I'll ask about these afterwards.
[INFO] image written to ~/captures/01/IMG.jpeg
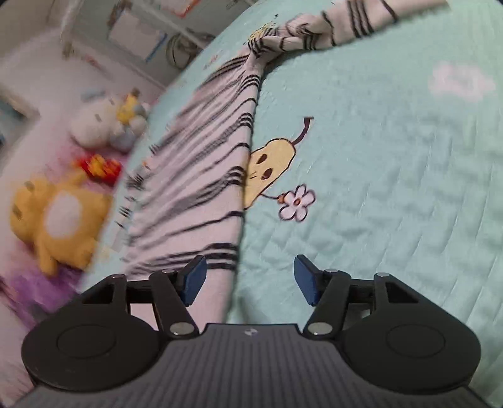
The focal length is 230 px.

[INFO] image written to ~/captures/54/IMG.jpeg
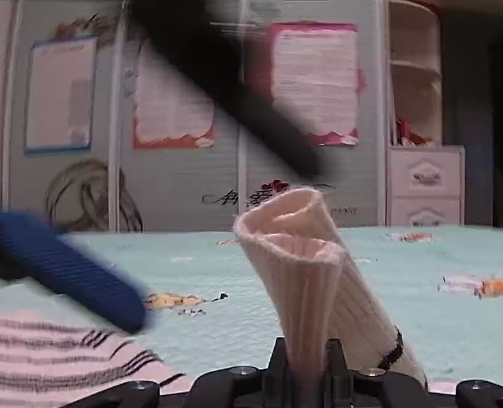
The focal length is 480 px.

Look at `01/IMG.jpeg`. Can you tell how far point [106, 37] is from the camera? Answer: around 67.1 in
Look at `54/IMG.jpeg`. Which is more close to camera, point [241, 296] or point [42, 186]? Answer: point [241, 296]
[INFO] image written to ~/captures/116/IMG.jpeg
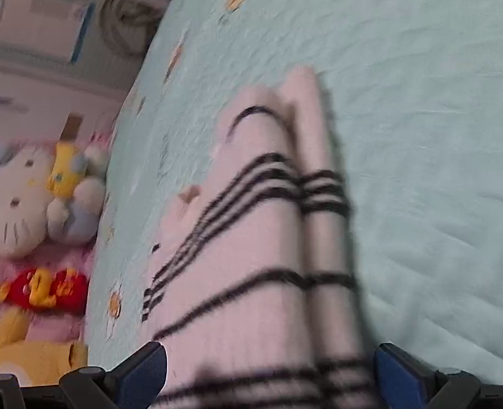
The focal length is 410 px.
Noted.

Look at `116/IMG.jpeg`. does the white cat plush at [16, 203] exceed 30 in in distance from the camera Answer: yes
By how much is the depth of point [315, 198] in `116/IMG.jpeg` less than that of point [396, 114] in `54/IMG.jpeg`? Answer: 90.0 in
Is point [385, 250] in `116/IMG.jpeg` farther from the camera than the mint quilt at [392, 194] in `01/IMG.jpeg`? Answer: yes
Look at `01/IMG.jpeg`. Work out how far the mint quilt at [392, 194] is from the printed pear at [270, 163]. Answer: around 4.7 in
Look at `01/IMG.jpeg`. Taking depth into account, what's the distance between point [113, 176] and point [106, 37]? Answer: around 74.7 in
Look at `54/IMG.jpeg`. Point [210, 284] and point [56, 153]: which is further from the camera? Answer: point [56, 153]
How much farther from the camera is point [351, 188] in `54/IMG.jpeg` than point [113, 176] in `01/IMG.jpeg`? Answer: 41.9 in
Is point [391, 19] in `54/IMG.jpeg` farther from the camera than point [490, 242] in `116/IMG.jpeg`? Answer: yes
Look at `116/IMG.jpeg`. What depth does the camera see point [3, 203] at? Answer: around 52.6 in
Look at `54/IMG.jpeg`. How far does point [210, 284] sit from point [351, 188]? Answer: around 67.5 in
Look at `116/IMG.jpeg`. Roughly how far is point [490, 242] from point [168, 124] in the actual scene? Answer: around 23.4 in
